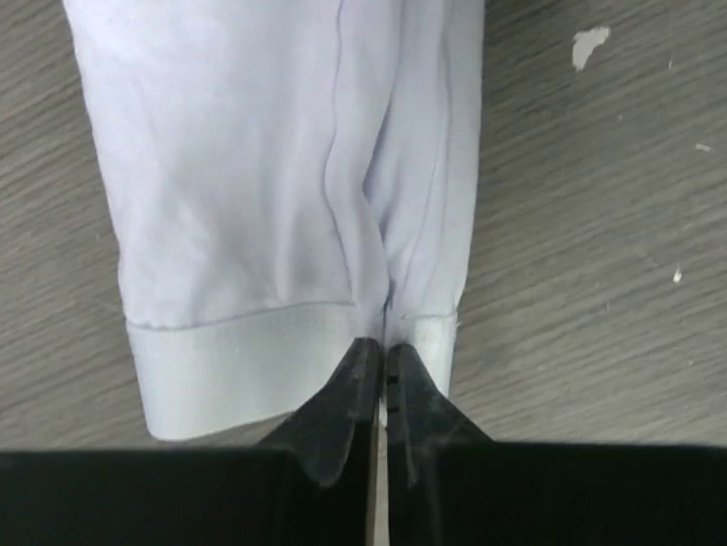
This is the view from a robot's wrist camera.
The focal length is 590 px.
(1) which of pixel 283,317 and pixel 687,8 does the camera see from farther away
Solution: Pixel 283,317
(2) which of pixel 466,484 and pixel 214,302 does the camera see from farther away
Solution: Pixel 214,302
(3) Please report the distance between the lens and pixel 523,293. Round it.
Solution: Approx. 15 centimeters
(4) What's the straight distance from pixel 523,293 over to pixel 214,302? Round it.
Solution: Approx. 8 centimeters
